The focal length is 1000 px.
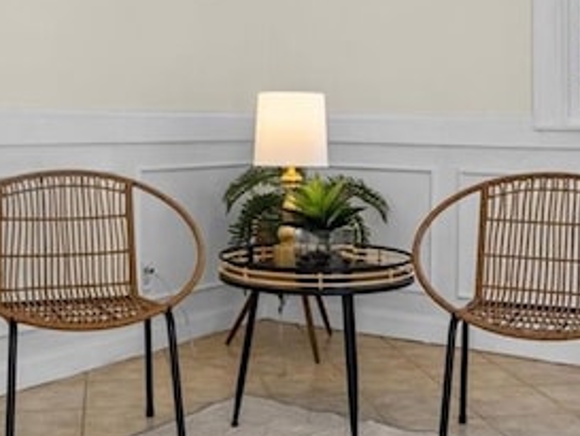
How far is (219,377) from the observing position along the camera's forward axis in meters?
3.65

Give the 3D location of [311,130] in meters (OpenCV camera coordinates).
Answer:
(0.07, -0.30, 3.44)

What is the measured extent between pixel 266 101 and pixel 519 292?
113 centimetres

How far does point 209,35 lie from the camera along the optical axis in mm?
4214

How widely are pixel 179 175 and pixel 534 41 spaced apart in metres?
1.52

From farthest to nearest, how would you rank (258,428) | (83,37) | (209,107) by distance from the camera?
1. (209,107)
2. (83,37)
3. (258,428)

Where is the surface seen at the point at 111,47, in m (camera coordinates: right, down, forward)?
(-0.67, -0.64, 3.73)

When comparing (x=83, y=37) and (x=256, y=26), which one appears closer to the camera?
(x=83, y=37)

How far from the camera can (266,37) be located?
456 centimetres

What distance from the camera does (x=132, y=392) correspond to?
345cm

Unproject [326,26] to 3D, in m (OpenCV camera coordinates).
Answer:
(0.16, -0.85, 4.40)

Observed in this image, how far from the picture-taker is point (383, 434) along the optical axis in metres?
2.99

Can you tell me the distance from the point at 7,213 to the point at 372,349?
1588 millimetres

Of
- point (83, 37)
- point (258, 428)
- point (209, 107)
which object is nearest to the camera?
point (258, 428)

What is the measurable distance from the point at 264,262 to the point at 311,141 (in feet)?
1.93

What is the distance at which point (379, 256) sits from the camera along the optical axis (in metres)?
3.19

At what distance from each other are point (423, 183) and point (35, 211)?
165 centimetres

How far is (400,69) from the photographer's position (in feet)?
13.8

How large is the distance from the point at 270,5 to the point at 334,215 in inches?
61.2

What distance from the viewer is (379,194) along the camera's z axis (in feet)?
14.0

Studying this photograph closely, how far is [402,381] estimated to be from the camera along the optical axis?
3608 millimetres

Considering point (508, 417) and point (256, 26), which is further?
point (256, 26)

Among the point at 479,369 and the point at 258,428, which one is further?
the point at 479,369
